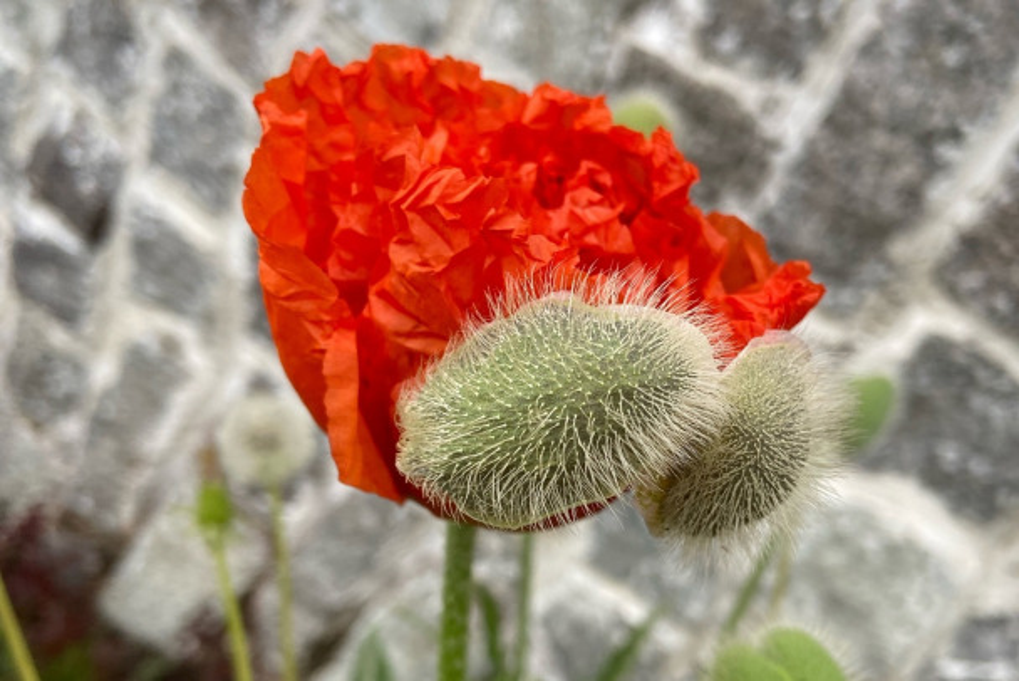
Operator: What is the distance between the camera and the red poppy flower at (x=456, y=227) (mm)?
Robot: 138 mm
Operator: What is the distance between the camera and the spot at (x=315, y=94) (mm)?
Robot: 151 mm
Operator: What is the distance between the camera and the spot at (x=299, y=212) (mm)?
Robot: 148 mm
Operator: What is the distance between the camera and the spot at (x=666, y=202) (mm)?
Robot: 152 mm
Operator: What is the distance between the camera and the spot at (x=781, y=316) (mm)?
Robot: 145 mm
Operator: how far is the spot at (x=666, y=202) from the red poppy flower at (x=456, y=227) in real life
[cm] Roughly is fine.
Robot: 3 cm
